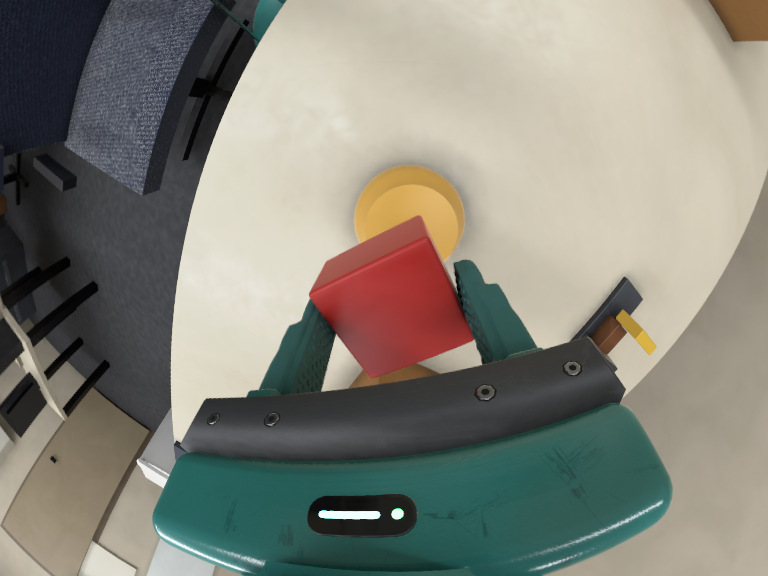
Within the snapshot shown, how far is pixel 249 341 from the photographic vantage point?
41.7cm

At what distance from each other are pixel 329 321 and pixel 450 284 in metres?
0.058

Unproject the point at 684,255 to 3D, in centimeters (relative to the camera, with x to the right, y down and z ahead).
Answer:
(53.2, -5.8, 31.1)

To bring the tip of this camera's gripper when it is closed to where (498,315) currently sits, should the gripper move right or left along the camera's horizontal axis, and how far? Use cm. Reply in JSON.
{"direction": "right", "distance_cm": 3.5}

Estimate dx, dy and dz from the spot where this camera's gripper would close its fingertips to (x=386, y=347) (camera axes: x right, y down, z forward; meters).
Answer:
(-0.004, 0.027, -0.013)

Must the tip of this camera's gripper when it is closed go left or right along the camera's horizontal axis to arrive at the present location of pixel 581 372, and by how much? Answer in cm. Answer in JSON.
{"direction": "right", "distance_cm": 3.8}

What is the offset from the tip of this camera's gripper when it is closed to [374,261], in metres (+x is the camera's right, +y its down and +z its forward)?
(-0.009, -0.013, -0.033)

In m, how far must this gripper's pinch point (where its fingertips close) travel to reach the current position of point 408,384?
0.091

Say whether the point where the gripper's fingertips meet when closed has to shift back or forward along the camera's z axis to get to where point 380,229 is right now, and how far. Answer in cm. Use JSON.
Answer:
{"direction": "forward", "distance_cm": 11.9}

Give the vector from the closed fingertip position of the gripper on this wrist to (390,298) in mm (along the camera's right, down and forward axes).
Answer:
(-2, 2, -26)

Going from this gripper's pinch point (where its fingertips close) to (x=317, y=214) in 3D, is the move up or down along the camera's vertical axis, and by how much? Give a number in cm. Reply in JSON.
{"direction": "up", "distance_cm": 8.7}

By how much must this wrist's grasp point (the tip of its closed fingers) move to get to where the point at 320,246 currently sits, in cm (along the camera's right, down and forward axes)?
(-8.2, -5.2, 18.8)

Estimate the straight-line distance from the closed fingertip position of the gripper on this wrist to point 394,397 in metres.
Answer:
0.094

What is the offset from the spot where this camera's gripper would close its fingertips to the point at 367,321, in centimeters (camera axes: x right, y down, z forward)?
(-1.3, 1.3, -1.9)

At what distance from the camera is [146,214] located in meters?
1.059

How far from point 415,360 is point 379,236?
66 mm

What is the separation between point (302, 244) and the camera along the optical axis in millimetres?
340

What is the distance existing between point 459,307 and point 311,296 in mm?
67

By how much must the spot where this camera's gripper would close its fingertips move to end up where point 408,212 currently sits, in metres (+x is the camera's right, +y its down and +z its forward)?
(0.018, -0.072, 0.110)

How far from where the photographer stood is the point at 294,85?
0.252 metres
